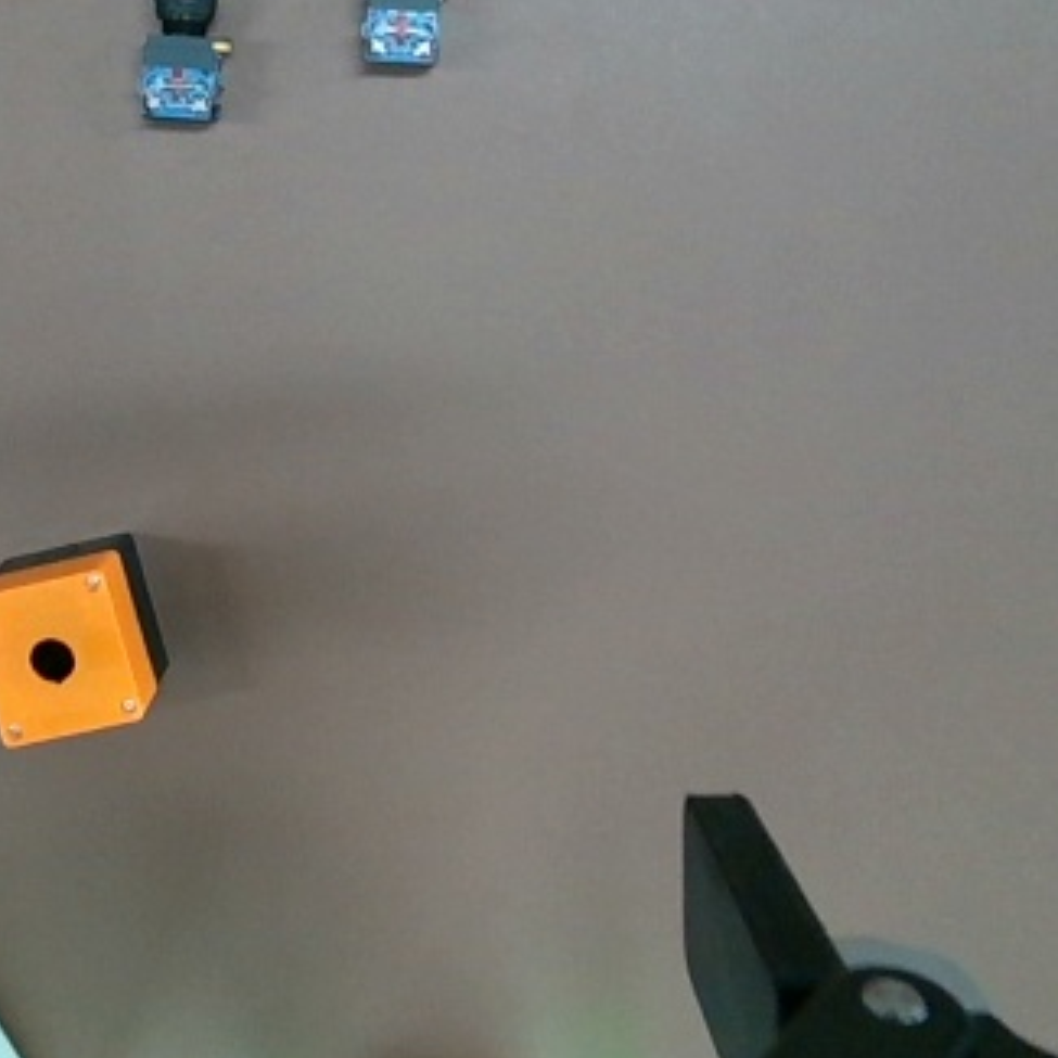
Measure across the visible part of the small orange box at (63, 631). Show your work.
Actual size ~ 8.8 cm
Endpoints: (41, 554), (91, 730)
Size in the image = sqrt((91 - 41)**2 + (730 - 554)**2) = 183 px
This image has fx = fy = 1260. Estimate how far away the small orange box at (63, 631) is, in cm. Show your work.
Depth = focal length * actual size / size in the image = 1260 * 8.8 / 183 = 60.6 cm
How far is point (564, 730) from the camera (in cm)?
66.9
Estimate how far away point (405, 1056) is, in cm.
70.4
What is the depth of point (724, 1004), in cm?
12.9
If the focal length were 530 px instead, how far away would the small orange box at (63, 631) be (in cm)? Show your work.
Depth = focal length * actual size / size in the image = 530 * 8.8 / 183 = 25.5 cm
